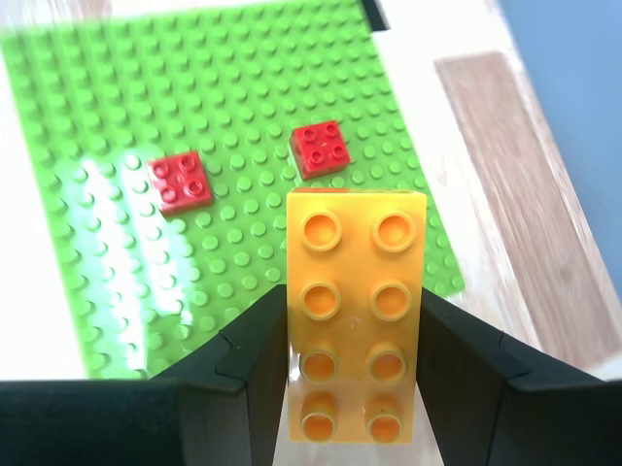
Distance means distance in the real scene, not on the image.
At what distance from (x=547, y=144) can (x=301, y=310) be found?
338 millimetres

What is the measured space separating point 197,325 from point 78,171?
0.402ft

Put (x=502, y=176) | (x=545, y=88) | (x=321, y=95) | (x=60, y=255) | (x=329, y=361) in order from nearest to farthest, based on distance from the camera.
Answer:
(x=329, y=361) → (x=60, y=255) → (x=321, y=95) → (x=502, y=176) → (x=545, y=88)

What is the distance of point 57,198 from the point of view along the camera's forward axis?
0.232 m

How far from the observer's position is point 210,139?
0.864 feet

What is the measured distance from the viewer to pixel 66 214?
0.770 ft

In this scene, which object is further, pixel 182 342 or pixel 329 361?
pixel 182 342

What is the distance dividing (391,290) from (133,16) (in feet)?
0.931

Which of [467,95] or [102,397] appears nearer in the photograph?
[102,397]

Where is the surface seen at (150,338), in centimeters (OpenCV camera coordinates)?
(-10.2, 6.4, 23.3)

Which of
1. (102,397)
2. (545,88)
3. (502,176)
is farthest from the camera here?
(545,88)

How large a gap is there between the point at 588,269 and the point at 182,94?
35.5cm

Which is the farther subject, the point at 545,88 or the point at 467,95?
the point at 545,88

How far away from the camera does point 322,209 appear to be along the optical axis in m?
0.086

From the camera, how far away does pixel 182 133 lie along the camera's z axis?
0.851 feet

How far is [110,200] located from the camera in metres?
0.242

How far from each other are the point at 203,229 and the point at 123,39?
14.3cm

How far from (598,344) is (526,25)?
0.298 meters

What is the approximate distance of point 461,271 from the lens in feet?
0.969

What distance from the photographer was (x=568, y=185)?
336 mm

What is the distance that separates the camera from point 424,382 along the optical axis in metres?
0.089

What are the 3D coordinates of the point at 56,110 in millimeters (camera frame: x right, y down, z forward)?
(-166, -79, 243)

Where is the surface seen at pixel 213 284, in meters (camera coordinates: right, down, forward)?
(-0.067, 0.034, 0.247)
